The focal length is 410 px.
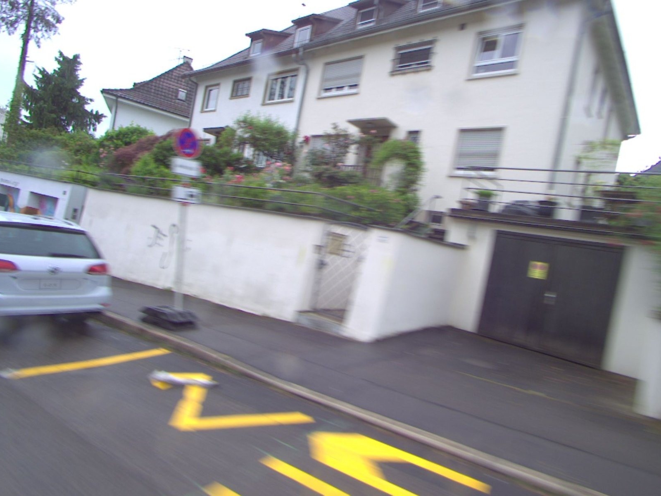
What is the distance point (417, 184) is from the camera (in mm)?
11311

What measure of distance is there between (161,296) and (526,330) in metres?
7.35

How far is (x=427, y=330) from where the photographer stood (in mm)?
7785

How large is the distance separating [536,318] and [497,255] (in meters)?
1.38

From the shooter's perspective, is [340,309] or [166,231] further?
[166,231]

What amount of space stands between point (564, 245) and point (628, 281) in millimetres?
1159

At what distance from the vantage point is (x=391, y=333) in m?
6.84

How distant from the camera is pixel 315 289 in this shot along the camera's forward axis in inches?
304

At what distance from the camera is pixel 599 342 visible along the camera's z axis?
682cm

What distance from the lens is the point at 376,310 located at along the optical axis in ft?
21.8

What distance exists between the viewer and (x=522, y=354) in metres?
7.00

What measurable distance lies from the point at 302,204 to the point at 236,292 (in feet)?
7.27

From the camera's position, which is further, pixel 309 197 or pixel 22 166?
pixel 22 166

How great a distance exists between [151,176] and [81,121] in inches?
1207

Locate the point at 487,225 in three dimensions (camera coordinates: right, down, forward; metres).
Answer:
(3.25, -0.45, 8.32)

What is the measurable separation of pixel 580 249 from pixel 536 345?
187cm

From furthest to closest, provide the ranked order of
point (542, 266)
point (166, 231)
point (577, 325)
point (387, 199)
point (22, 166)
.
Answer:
point (22, 166) > point (166, 231) > point (387, 199) > point (542, 266) > point (577, 325)

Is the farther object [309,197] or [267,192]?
[267,192]

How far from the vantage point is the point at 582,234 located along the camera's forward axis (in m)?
7.17

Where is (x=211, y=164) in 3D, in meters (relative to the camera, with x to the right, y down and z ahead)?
(-3.94, -2.67, 13.83)

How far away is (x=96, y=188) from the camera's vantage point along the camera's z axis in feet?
45.3

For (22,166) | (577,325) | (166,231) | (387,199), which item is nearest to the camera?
(577,325)

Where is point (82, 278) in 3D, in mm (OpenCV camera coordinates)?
(-3127, 379, 5289)
